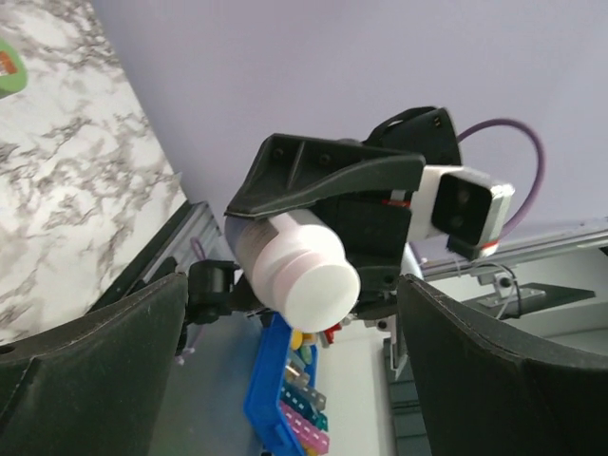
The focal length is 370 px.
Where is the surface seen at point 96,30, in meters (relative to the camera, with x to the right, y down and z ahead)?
(-0.352, -0.338, 0.616)

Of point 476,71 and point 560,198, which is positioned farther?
point 560,198

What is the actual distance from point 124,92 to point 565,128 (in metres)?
0.824

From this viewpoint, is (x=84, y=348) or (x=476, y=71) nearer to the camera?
(x=84, y=348)

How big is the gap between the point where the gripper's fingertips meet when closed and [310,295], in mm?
19

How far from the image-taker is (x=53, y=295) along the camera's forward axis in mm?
432

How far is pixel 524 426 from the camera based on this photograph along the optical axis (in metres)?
0.063

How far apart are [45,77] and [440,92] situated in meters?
0.633

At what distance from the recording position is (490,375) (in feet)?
0.238

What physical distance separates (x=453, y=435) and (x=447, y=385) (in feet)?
0.038

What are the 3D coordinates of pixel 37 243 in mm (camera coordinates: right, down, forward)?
(-312, 13, 426)

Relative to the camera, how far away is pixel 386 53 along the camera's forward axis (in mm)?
663

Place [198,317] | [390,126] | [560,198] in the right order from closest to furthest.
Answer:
1. [390,126]
2. [198,317]
3. [560,198]

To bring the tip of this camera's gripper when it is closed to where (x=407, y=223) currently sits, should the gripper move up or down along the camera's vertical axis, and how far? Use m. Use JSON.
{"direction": "up", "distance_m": 0.025}

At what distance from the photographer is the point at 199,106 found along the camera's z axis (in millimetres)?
732

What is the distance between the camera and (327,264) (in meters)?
0.159

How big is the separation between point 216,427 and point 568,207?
0.844 metres

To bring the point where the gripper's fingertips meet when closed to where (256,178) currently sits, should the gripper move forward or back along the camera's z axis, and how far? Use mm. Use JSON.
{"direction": "forward", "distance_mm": 60}

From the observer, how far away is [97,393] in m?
0.086

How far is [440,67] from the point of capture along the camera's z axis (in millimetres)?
669

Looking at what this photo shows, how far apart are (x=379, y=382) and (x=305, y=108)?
7.839ft

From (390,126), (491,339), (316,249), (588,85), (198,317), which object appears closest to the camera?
(491,339)

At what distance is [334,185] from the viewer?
0.683 ft

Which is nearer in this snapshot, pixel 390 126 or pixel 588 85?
pixel 390 126

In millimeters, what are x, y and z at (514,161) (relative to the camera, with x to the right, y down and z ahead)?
(420, -142, 746)

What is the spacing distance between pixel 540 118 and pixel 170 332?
0.793m

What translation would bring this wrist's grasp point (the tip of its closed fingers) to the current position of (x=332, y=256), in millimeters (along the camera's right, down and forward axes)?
(18, -8, 16)
